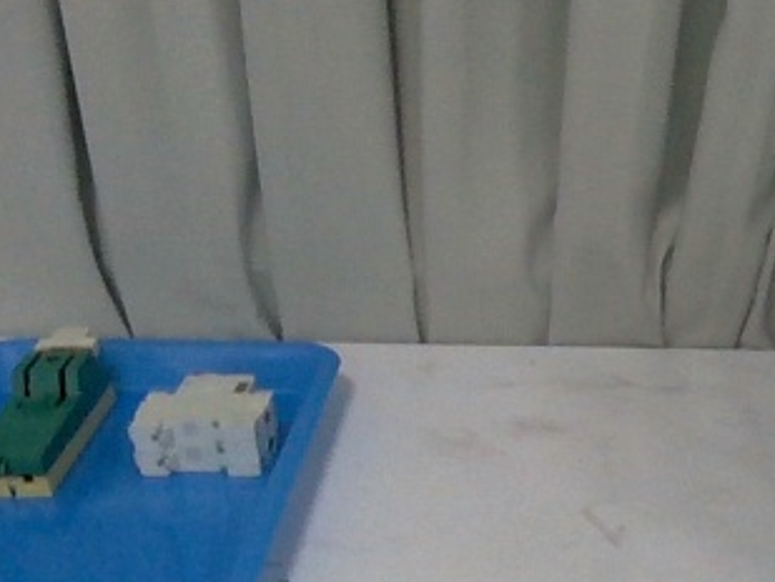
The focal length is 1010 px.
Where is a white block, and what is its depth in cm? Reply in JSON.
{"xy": [206, 427], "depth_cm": 57.9}
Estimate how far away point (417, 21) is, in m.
0.62
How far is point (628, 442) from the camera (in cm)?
64.3
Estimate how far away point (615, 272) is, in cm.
70.9
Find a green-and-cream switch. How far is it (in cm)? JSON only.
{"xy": [43, 417], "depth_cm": 60.0}
